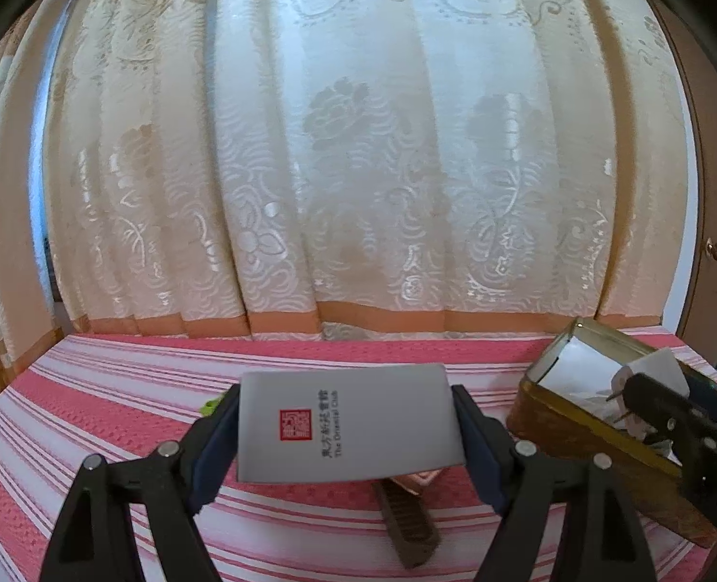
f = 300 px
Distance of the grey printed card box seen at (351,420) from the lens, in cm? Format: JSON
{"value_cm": 9}
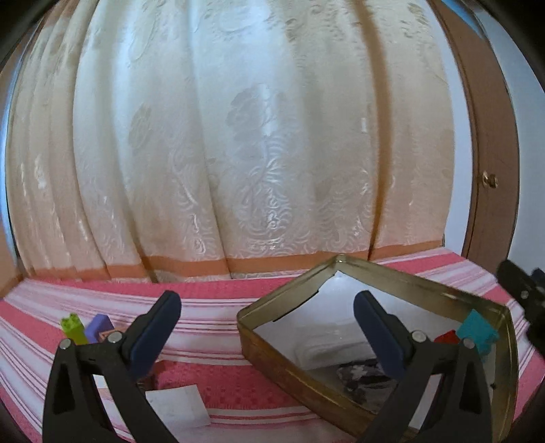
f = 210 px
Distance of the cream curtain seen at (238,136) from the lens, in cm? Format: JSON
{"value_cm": 28}
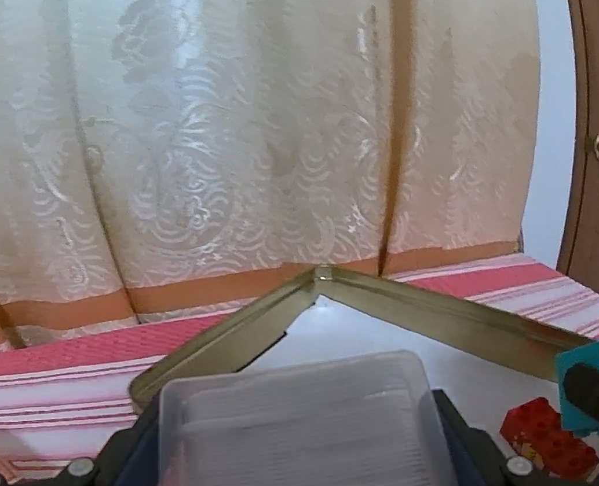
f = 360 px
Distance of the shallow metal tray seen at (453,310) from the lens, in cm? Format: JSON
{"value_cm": 25}
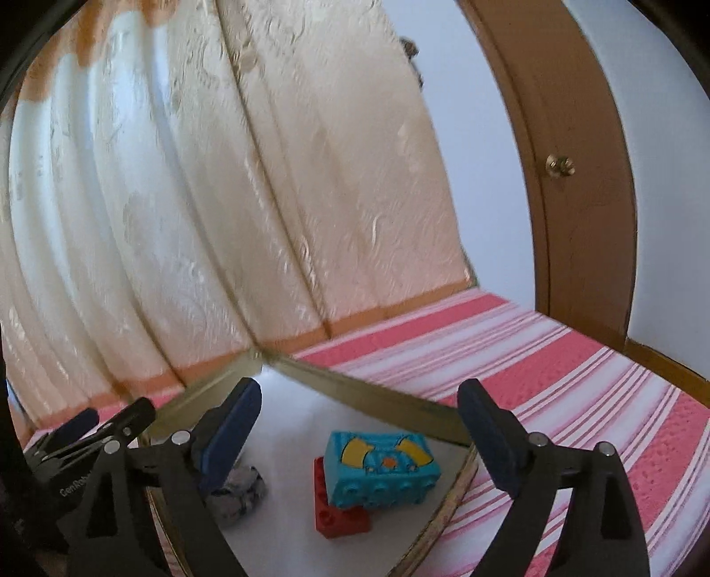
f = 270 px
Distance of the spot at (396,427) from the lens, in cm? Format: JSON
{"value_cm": 22}
